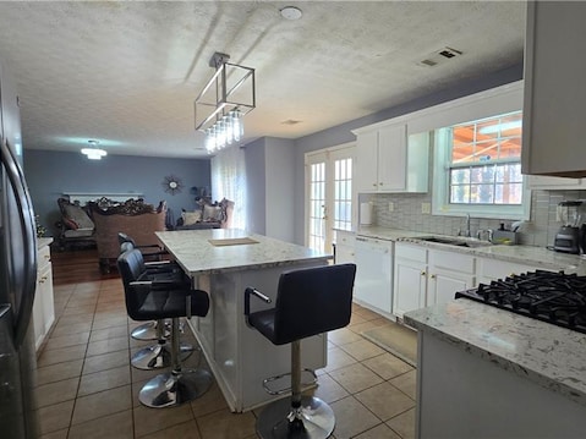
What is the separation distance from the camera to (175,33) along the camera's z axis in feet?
7.78

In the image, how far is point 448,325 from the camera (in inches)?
38.7

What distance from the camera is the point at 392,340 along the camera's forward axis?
115 inches

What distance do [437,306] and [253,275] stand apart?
3.78 ft

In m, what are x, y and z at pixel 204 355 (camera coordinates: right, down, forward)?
(-0.69, 1.08, 2.80)

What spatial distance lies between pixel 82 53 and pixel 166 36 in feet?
2.70

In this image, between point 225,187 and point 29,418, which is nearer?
point 29,418

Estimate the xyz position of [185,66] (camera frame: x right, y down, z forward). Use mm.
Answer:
(-883, -1274, 2935)

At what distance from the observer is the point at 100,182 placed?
31.2 ft

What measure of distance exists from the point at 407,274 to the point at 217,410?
1919 millimetres

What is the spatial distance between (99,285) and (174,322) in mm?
3445

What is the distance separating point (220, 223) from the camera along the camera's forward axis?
26.2ft

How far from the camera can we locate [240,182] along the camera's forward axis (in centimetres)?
736

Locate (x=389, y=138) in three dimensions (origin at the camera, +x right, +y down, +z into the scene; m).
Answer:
(1.05, -0.87, 3.60)

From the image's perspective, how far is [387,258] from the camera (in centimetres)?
334

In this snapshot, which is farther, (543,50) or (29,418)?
(29,418)

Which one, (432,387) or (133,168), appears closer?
(432,387)

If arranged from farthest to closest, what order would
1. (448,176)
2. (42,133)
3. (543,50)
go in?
(42,133) → (448,176) → (543,50)

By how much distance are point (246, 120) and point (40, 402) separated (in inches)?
147

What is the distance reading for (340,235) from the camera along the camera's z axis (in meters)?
4.11

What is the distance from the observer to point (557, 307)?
1036 mm

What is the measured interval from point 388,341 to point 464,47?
243cm

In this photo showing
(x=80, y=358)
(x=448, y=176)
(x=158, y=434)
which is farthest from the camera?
(x=448, y=176)
